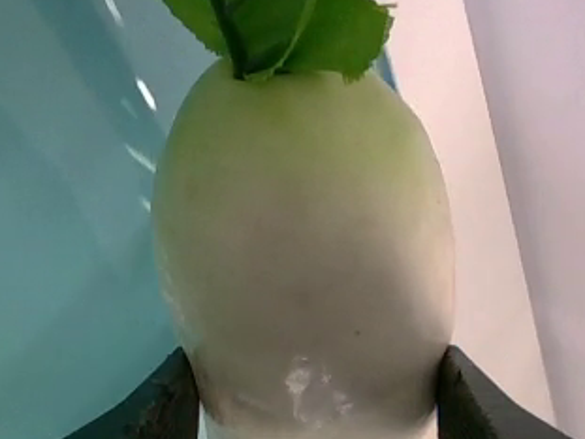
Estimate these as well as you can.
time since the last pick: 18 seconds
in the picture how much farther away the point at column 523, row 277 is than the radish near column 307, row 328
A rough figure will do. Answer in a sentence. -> Relative to the radish near column 307, row 328, the point at column 523, row 277 is further back by 0.41 m.
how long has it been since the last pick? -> it's been 18 seconds since the last pick.
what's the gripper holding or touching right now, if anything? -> it's holding a pale green and white vegetable that looks like a radish.
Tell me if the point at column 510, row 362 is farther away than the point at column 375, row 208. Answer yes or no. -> Yes.
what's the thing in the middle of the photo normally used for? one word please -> eating
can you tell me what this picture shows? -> a close-up of a pale green and white radish-like vegetable with green leaves on top, between two dark gripper fingers, with a shiny teal surface behind it.
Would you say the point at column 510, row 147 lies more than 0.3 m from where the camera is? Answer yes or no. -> Yes.
